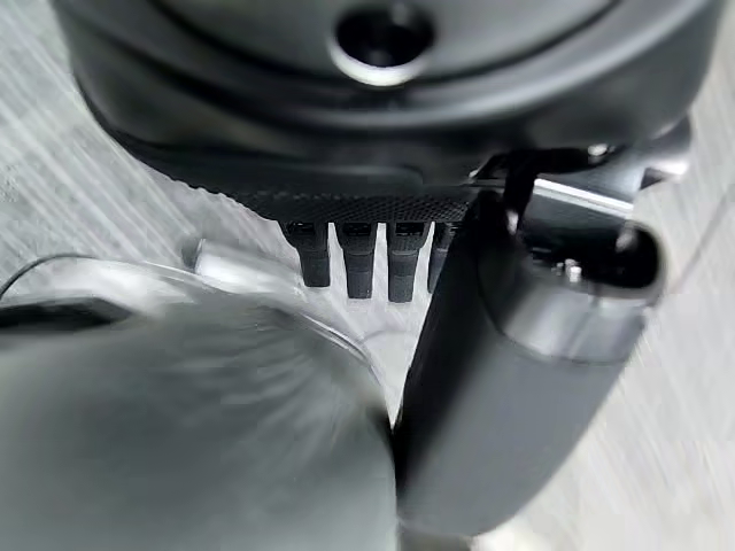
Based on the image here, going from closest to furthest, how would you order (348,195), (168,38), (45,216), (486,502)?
(168,38) < (348,195) < (486,502) < (45,216)

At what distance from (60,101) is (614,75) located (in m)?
0.706

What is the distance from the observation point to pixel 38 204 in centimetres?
50.5

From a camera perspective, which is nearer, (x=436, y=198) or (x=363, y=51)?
(x=363, y=51)

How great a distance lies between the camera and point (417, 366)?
8.8 centimetres

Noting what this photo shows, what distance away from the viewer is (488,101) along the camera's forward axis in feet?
0.156

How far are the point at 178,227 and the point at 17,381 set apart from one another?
1.711 ft

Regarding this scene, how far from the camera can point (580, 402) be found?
69 mm

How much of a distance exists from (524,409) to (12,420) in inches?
5.17

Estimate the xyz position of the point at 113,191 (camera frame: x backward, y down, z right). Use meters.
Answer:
(-0.528, -0.150, -0.412)

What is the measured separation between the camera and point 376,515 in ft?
0.334

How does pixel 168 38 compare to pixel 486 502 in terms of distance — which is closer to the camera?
pixel 168 38

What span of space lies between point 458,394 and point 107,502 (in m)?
0.084

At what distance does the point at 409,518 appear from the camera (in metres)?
0.104

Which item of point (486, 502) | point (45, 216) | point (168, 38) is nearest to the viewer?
point (168, 38)

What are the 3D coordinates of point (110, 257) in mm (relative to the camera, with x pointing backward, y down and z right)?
(-541, -50, -426)

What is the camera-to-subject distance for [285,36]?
4.4cm

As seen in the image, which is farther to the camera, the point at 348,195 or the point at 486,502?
the point at 486,502

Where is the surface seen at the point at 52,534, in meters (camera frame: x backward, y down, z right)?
(-0.069, 0.050, -0.068)

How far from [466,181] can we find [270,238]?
58.9cm

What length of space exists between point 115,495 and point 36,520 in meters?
0.014

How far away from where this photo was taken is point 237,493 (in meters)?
0.091

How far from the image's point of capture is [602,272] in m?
0.064
